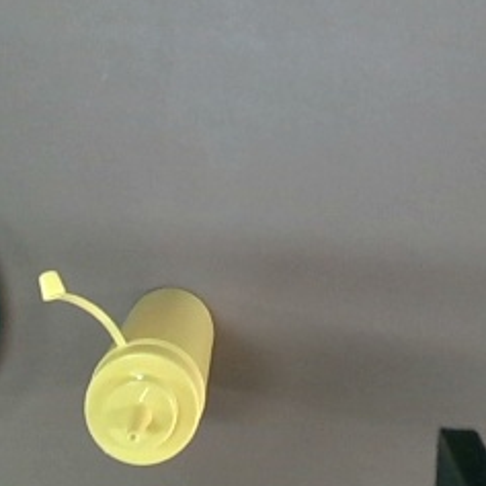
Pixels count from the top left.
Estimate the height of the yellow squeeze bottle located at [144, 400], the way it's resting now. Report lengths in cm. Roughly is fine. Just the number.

18

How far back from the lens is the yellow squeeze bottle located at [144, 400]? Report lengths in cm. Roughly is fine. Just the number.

41

